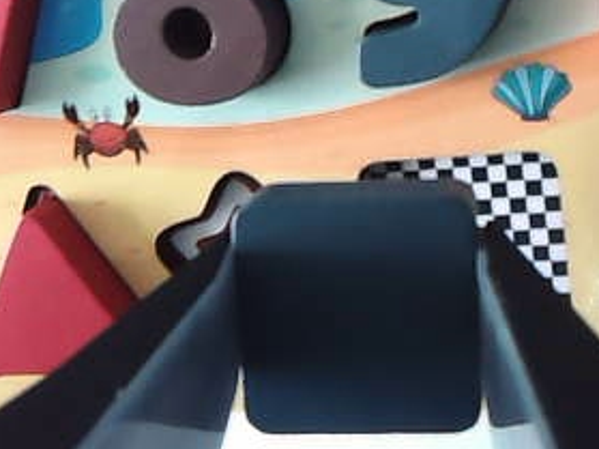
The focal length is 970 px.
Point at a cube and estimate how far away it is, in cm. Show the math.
Pixel: (359, 303)
Endpoints: (355, 184), (360, 433)
Size in the image = √((360 − 355)² + (433 − 184)²) = 249 px
Real size ≈ 3.1 cm
Depth = focal length × real size ÷ size in the image = 970 × 3.1 ÷ 249 = 12.1 cm
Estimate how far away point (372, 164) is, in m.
0.167
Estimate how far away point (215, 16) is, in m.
0.157
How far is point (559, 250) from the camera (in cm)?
16.4
